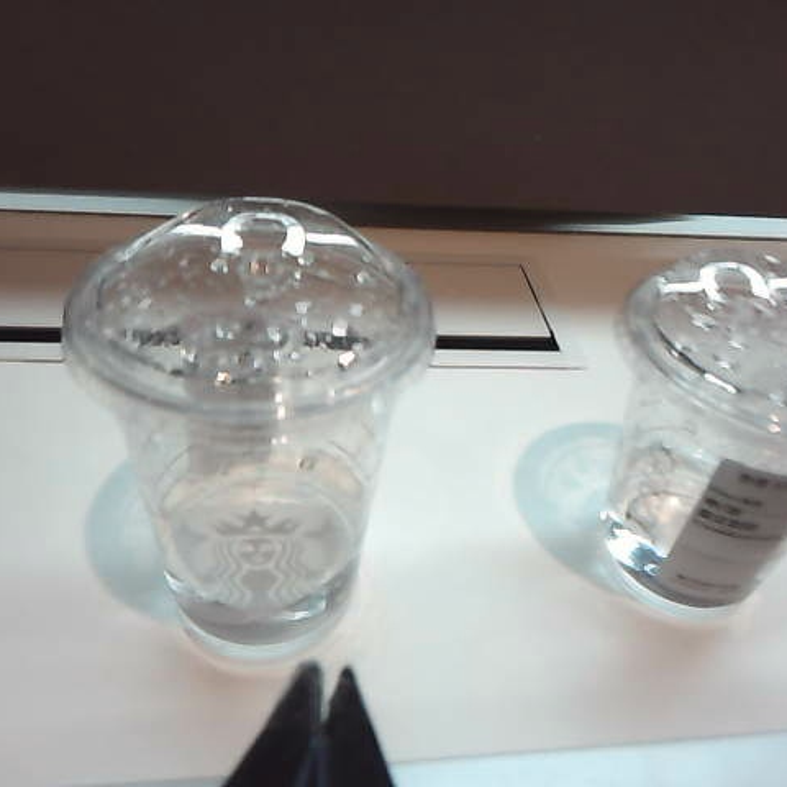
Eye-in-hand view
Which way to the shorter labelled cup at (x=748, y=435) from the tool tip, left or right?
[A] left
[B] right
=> B
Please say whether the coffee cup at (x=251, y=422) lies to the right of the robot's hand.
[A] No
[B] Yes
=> A
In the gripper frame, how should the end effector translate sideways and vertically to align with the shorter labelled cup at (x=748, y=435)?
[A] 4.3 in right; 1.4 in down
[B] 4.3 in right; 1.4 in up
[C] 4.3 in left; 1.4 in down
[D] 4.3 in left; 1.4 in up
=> A
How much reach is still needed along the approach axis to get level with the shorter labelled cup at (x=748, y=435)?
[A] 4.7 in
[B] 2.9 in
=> A
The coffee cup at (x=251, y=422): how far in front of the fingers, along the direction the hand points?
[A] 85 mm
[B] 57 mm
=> A
